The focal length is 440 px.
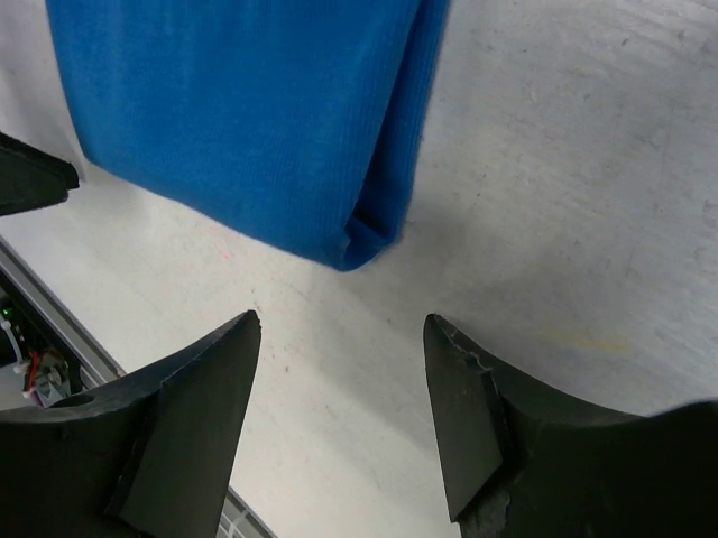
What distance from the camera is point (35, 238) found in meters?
0.359

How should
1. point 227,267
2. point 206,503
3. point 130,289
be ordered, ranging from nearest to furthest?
point 206,503 < point 227,267 < point 130,289

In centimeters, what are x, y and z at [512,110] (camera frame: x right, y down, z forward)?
(4.1, -4.5, 11.8)

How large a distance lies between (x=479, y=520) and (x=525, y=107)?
0.099 meters

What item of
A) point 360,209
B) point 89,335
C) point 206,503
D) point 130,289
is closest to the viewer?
point 206,503

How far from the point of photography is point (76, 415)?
6.2 cm

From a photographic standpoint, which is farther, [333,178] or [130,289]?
[130,289]

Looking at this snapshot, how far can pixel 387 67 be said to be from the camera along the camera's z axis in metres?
0.121

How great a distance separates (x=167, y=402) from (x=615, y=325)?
0.371 ft

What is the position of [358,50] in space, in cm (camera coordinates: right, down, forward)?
(0.0, -6.3, 12.2)

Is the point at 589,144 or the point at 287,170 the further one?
the point at 287,170

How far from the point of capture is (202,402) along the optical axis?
96mm

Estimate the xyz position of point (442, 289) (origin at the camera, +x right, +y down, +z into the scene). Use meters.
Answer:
(0.028, 0.005, 0.149)

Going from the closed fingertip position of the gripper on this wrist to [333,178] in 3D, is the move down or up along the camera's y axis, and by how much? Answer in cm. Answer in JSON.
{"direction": "up", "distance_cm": 4.6}

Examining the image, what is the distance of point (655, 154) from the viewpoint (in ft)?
0.336

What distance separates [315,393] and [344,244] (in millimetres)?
93

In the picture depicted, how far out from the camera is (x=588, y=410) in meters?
0.070

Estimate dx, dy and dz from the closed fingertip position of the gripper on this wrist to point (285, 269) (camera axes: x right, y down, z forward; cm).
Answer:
(-2.6, -1.9, 4.2)

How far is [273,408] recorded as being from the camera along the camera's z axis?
0.232 meters

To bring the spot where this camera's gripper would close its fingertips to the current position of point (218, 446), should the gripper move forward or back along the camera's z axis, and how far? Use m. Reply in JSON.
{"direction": "back", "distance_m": 0.043}

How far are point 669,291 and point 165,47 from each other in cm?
18.5

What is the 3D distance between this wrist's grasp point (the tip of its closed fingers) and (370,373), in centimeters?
4.1

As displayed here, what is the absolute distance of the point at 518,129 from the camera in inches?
4.66

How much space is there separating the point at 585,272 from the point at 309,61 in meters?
0.101

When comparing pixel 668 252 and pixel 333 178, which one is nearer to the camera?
pixel 668 252

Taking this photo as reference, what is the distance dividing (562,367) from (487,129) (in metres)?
0.074

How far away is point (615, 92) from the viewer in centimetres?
10.3
